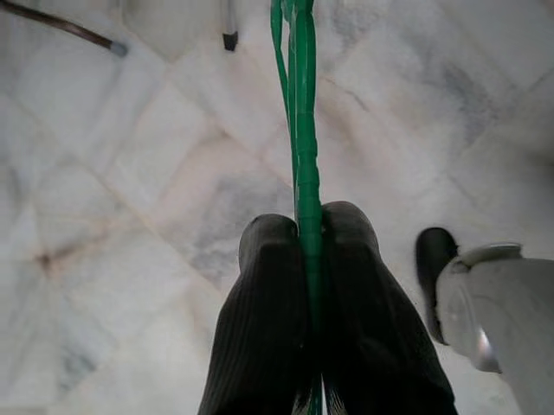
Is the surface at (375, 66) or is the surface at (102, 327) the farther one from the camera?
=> The surface at (102, 327).
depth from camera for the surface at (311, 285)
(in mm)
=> 70 mm.
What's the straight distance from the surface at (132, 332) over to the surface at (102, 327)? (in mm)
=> 75 mm.
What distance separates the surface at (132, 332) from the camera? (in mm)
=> 723 mm.
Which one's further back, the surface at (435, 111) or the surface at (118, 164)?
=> The surface at (118, 164).
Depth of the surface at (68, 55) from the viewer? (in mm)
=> 823 mm.
